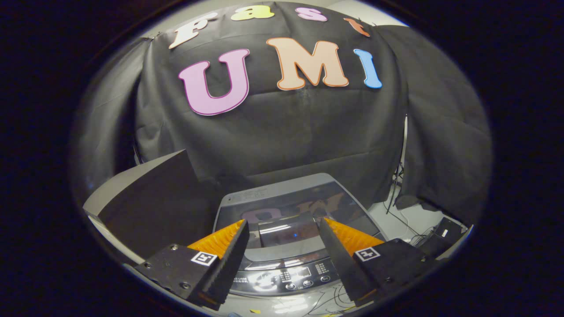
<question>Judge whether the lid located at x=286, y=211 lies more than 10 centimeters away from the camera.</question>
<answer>Yes.</answer>
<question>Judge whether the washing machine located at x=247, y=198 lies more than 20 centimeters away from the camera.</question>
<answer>Yes.</answer>
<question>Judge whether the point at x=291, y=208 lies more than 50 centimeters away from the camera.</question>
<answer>No.</answer>
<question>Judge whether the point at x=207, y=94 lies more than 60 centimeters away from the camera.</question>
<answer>No.</answer>
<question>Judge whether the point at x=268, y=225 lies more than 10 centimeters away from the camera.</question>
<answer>Yes.</answer>
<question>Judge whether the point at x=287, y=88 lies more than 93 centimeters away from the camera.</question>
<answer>No.</answer>
